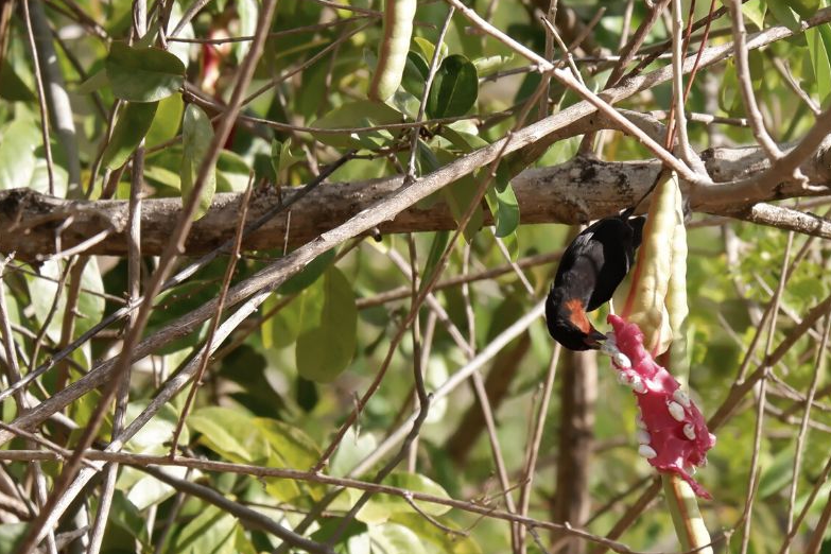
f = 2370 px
the bird perched on branch at (590, 278) / the seed pod at (660, 272) distance - 0.05 m.
longest extent of the pink seed pod at (661, 410) - 0.11 m.
the seed pod at (660, 272) maximum length - 0.10 m.
estimated width of the seed pod at (660, 272) - 0.03 m.
gripper opening for the pink seed pod at (661, 410) - 0.03 m.
